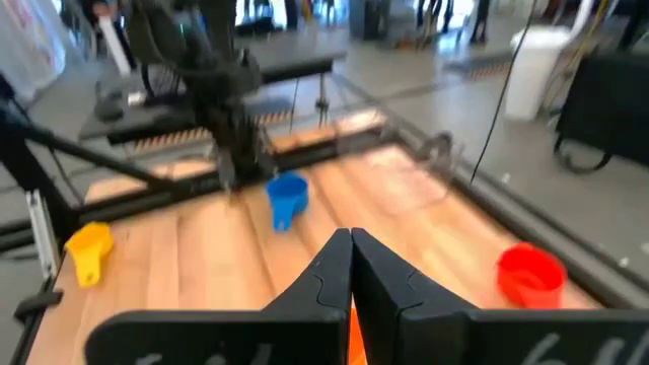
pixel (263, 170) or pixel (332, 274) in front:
pixel (332, 274)
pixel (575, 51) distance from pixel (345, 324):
124.2 inches
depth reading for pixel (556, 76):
97.5 inches
